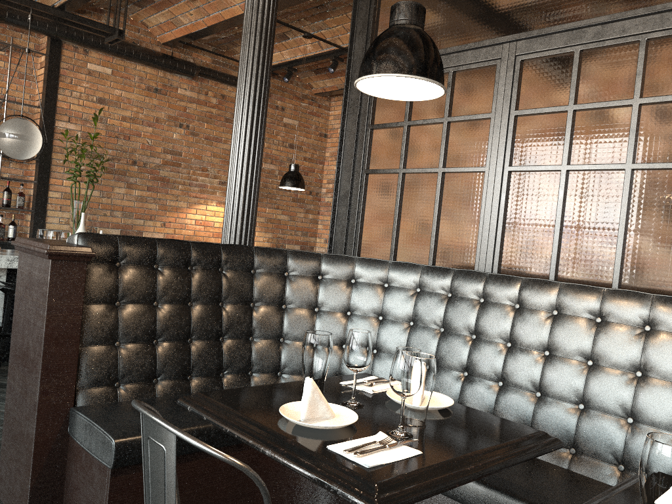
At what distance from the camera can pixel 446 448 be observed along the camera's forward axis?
5.15ft

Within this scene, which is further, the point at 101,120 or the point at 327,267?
the point at 101,120

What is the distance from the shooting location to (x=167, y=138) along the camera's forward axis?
7421 mm

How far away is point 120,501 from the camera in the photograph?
211 centimetres

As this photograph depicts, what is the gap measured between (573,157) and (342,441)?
2.05 meters

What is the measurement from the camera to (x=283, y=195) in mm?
8782

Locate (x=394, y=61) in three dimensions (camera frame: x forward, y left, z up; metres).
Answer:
(1.71, -0.17, 0.56)

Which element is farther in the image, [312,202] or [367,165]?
[312,202]

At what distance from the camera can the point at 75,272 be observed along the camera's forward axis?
7.66 ft

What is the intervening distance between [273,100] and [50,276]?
21.8 feet

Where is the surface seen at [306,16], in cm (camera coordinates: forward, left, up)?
(640, 33, 259)

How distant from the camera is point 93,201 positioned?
6.85 m

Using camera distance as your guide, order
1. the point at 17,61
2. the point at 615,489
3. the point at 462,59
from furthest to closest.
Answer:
the point at 17,61 → the point at 462,59 → the point at 615,489

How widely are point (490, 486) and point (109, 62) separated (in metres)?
6.57

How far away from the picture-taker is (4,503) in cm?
251

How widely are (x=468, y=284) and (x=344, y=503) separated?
1.13 metres

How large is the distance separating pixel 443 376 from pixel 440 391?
72mm

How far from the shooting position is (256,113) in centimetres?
352

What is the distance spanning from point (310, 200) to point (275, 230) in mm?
801

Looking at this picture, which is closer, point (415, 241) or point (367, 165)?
point (415, 241)

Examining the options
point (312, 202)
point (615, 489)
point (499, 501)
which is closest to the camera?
point (615, 489)

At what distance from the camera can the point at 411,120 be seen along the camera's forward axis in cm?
369

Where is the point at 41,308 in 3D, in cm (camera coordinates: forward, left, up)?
(231, 117, -23)
